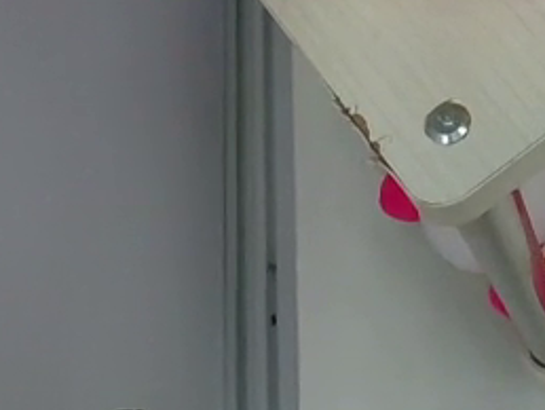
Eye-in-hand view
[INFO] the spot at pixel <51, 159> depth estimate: 51 cm
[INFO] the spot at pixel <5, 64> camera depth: 49 cm
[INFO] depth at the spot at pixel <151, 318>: 57 cm
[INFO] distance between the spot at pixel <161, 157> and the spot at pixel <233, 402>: 19 cm
